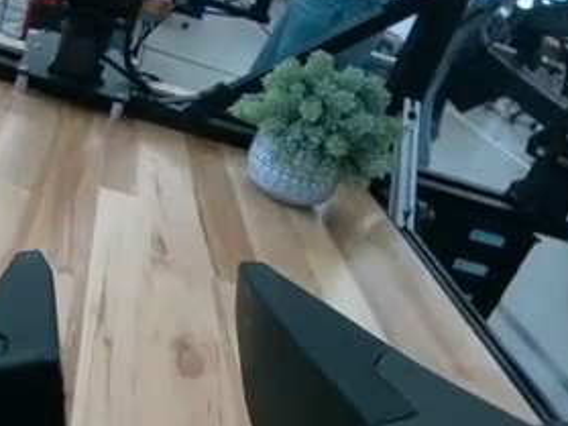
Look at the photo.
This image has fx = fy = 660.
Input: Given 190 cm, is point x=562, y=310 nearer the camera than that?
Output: No.
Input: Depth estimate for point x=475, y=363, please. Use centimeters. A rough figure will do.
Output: 52 cm, roughly.
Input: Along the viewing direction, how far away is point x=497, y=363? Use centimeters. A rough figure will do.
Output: Close to 54 cm.
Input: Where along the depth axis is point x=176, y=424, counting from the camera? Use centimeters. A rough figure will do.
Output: Approximately 33 cm.
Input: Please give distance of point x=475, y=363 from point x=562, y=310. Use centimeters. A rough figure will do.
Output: ~279 cm
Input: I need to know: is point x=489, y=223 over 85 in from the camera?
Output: No.
